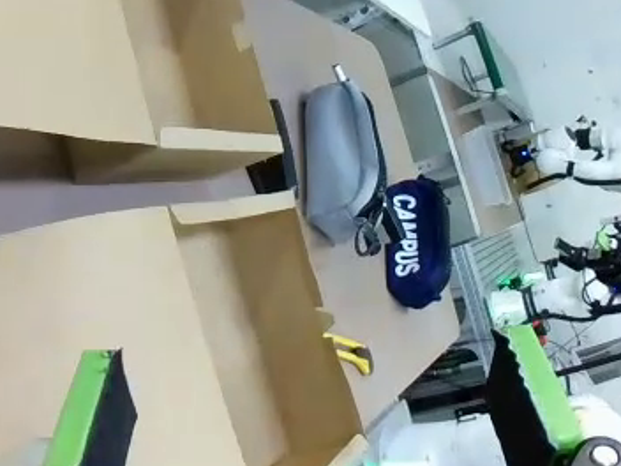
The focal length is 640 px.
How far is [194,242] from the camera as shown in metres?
0.563

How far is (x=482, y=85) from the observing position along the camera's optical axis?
2.669 metres

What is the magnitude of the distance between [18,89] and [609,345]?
2.757 meters

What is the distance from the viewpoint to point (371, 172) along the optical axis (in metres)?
0.770

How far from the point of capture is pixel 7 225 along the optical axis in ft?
1.280

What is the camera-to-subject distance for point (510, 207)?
2848 millimetres

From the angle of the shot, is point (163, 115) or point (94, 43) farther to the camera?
point (163, 115)

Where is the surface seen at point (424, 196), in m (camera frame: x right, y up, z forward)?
(0.189, 0.059, 1.052)

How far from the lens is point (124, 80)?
39.7 cm

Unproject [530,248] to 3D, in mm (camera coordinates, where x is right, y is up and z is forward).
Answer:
(1131, -87, 3172)

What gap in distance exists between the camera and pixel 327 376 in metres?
0.580

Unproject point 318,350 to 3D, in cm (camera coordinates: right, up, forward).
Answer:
(0.8, -10.8, 58.2)

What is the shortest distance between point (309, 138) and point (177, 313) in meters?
0.447

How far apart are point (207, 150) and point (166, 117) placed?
0.130 m

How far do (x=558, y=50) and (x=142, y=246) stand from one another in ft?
10.554

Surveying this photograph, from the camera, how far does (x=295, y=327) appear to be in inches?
23.25

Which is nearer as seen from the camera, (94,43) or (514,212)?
(94,43)

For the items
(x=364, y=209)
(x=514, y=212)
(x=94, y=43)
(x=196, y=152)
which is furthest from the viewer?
(x=514, y=212)

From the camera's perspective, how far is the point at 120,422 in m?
0.125

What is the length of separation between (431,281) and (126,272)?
0.692 m

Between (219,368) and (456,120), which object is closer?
(219,368)

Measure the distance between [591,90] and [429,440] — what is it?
102.31 inches

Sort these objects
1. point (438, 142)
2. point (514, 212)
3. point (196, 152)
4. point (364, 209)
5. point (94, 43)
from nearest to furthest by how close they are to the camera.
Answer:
1. point (94, 43)
2. point (196, 152)
3. point (364, 209)
4. point (438, 142)
5. point (514, 212)
